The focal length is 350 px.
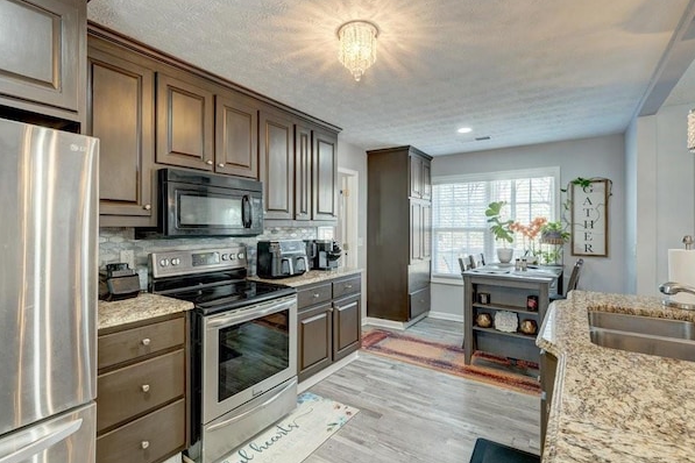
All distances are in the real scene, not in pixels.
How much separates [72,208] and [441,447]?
2.36 m

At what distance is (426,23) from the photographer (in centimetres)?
184

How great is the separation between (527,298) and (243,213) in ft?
8.83

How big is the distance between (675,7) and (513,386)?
8.98ft

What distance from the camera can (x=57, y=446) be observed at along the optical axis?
1.33 metres

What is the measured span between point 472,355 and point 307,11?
325cm

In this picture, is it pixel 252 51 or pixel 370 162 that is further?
pixel 370 162

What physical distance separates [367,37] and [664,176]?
9.95 feet

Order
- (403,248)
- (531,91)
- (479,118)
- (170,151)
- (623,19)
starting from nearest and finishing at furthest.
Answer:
(623,19) → (170,151) → (531,91) → (479,118) → (403,248)

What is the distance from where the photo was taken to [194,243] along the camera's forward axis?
263 centimetres

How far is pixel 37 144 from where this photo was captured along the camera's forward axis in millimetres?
1270

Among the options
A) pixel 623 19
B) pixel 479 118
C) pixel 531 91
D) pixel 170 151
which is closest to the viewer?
pixel 623 19

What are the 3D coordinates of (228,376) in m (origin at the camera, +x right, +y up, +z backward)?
(-0.70, -0.86, -2.06)

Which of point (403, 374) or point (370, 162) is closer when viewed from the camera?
point (403, 374)

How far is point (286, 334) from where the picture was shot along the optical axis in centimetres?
253

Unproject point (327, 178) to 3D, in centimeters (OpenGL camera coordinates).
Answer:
(-21, 55, -368)

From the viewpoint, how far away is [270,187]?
2986 mm

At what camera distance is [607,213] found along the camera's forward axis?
419 centimetres

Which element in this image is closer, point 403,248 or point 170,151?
point 170,151

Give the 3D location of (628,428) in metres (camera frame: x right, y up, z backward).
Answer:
(0.60, -0.42, -0.76)

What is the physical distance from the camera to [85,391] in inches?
56.1

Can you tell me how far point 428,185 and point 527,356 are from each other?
8.90 feet

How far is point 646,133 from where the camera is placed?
318 cm
